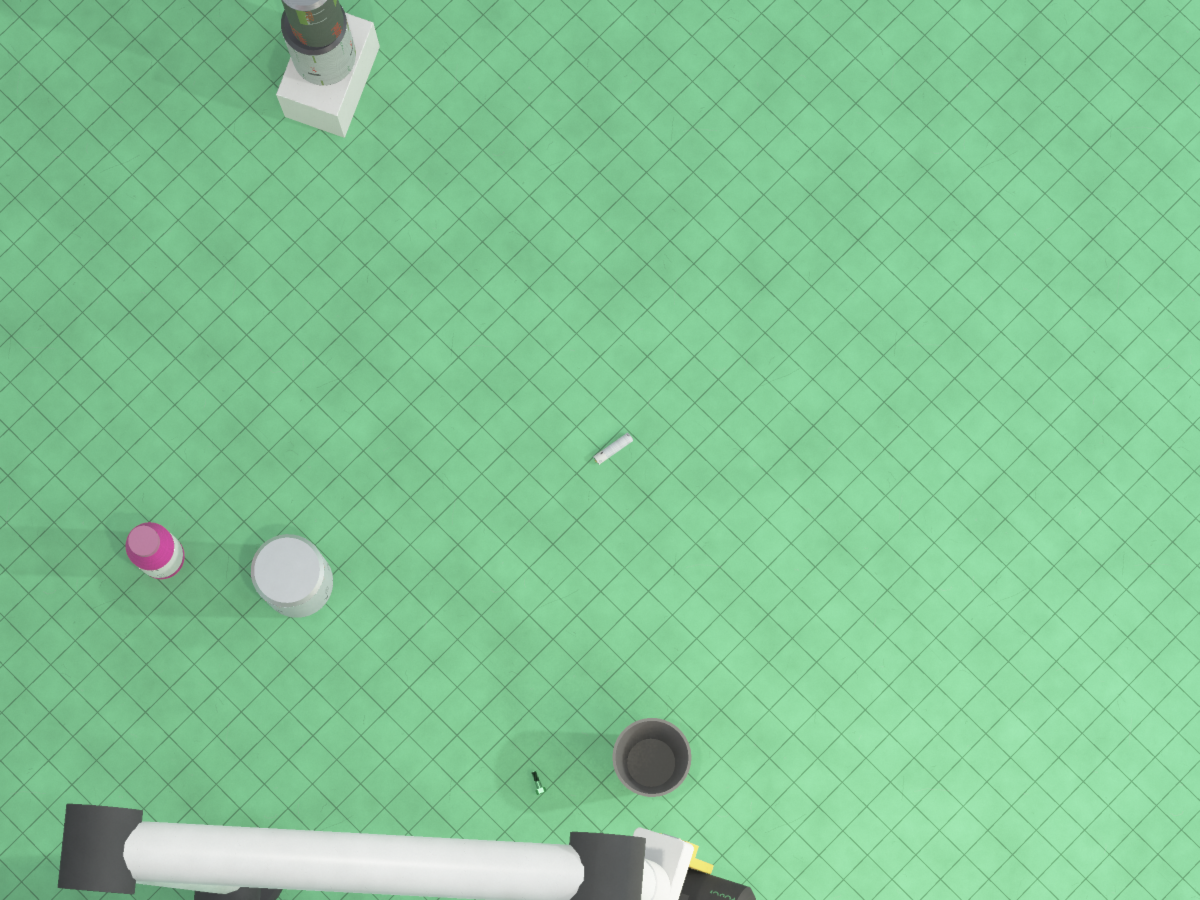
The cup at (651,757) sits 334 centimetres from the camera.
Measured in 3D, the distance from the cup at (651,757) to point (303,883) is 69 centimetres.
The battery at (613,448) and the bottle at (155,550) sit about 49 centimetres from each other.
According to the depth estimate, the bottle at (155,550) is 325 centimetres from the camera.
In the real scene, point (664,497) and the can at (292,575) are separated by 40 centimetres, point to point.
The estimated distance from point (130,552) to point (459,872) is 70 centimetres.
